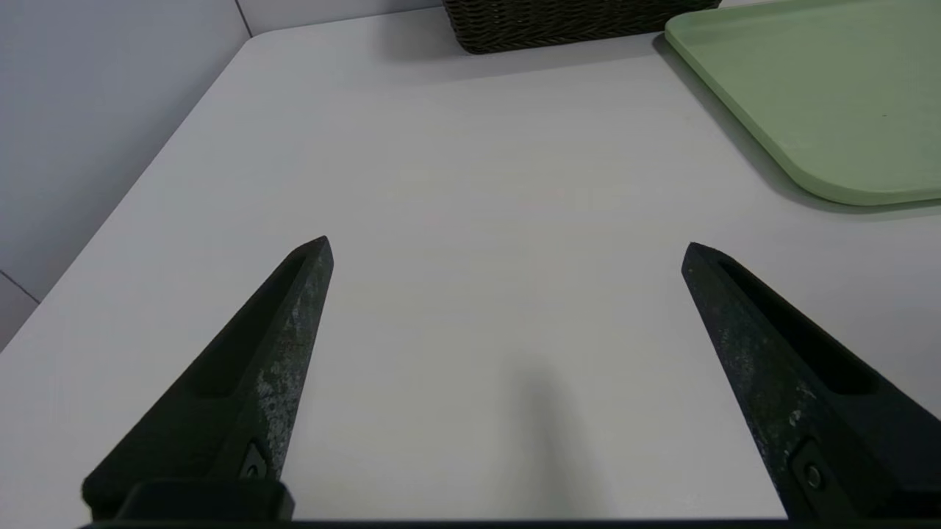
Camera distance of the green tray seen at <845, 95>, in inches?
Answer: 12.2in
